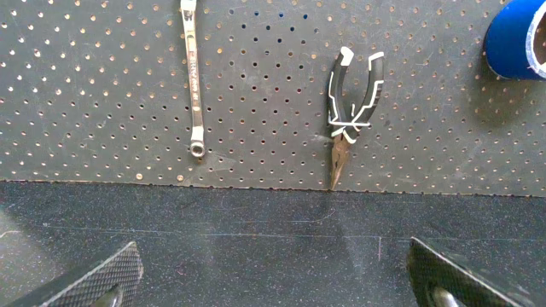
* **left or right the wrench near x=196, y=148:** Left
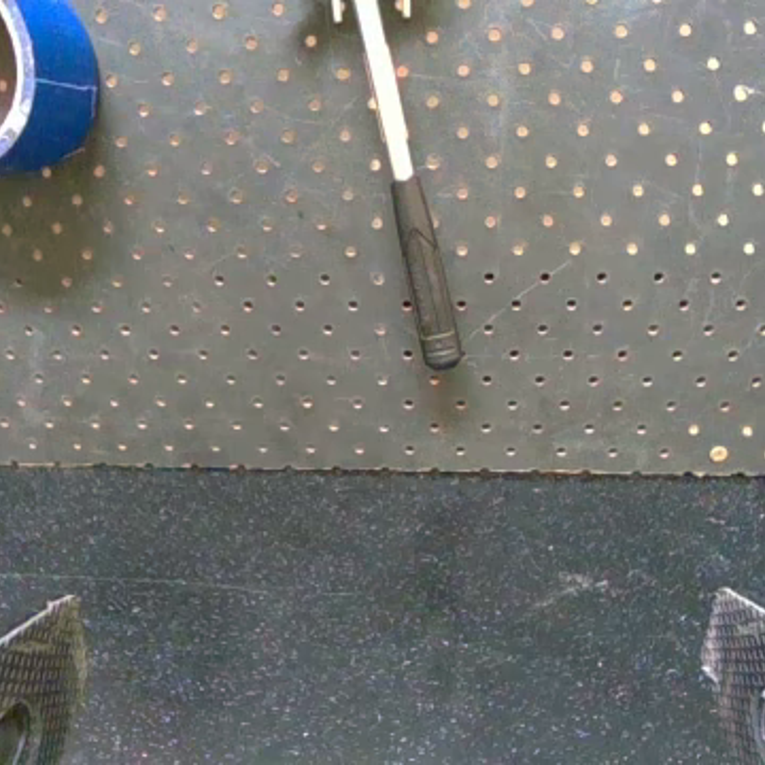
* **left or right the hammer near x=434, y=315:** Right
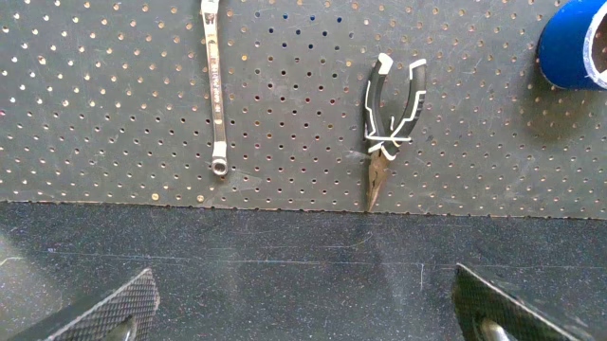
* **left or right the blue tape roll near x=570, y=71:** Right
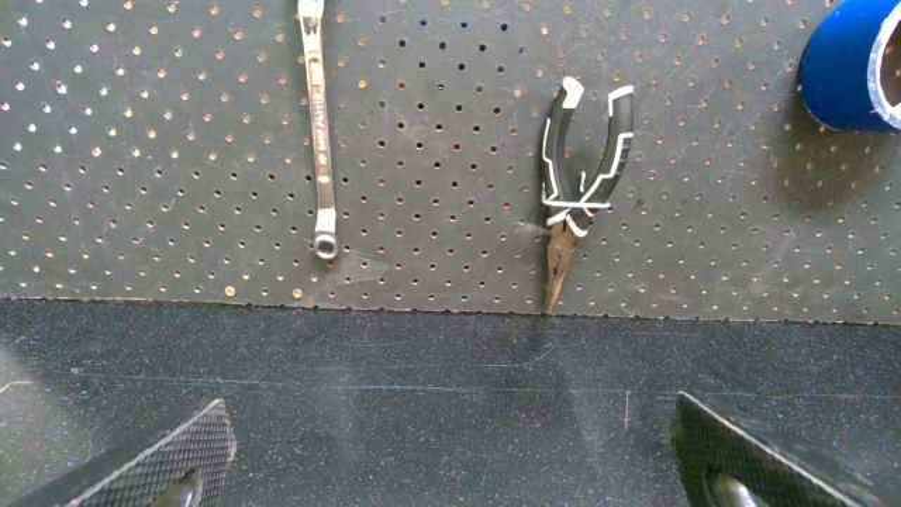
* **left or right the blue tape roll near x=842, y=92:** Right
